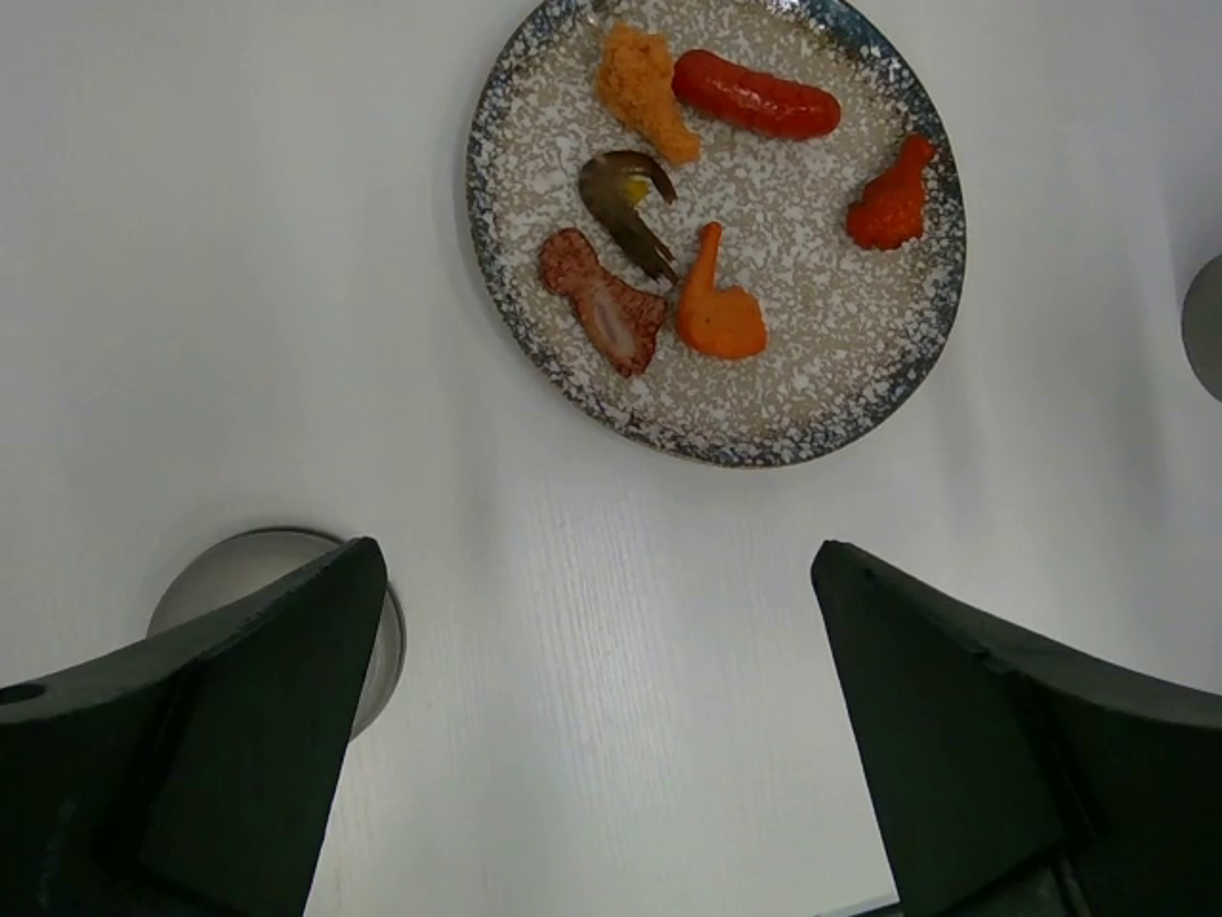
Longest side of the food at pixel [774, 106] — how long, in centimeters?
I'd say 9.0 cm.
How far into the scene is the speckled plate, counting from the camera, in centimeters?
Somewhere near 41.0 cm.
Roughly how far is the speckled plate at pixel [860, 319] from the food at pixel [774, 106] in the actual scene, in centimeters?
I'd say 12.1 cm.
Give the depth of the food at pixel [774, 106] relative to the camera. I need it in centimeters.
Somewhere near 37.8 cm.
